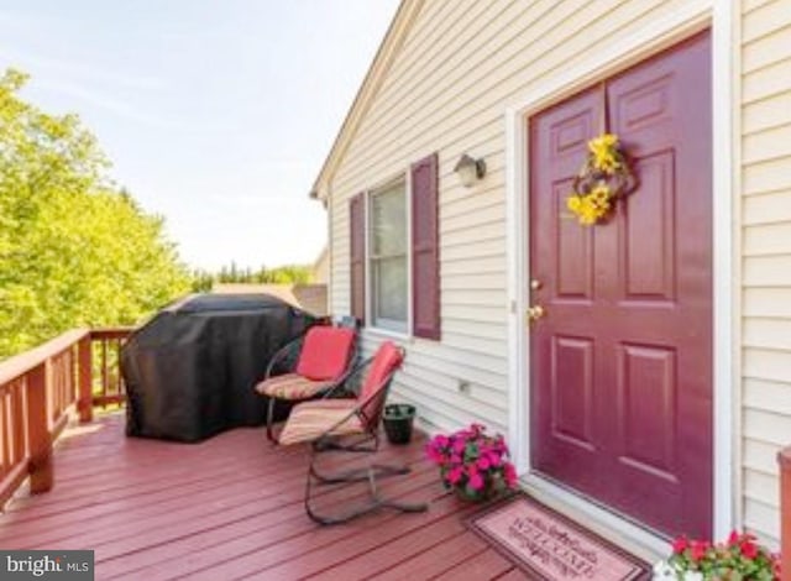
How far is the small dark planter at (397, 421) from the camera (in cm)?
347.1
